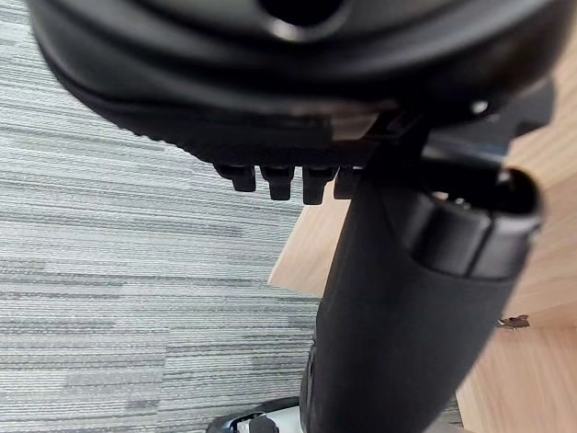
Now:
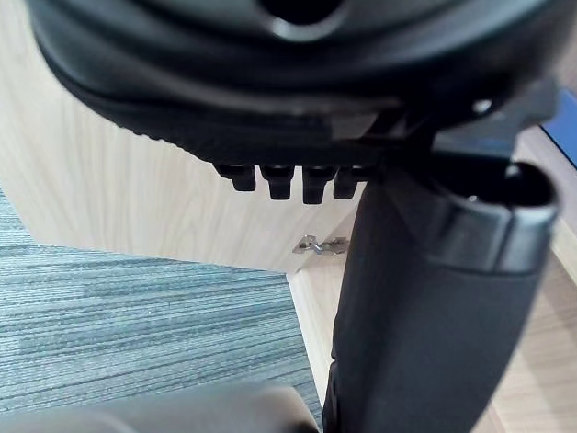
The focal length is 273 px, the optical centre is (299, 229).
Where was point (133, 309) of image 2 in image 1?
hidden
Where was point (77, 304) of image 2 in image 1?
[287, 333]
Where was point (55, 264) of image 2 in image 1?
[270, 297]
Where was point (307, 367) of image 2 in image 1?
[456, 418]
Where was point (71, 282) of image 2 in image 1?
[281, 314]
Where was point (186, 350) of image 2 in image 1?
hidden
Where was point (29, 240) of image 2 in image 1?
[252, 275]
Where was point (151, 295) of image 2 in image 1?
hidden
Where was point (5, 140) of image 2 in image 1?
[322, 243]
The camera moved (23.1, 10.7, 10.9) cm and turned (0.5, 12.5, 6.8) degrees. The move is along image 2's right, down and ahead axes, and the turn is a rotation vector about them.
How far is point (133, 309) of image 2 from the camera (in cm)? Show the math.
Match in image 1: hidden, so can't triangulate
Depth by eye ≈ 45.9 cm
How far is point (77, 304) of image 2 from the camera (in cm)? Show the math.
Match in image 1: (287, 333)
Lens distortion: small
With the camera's turn undone = (287, 333) rotated by (-0.5, -12.5, -6.8) degrees = (239, 343)
Parallax in x = 239 - 77 = 162 px
Pixels from centre = 239 - 299 = -60 px
Depth = (focal length * move right - pixels from centre * move ahead) / parallax = (273 * 23.1 - (-60) * 10.9) / 162 = (6306.3 - (-654)) / 162 = 6960.3 / 162 = 43.0 cm
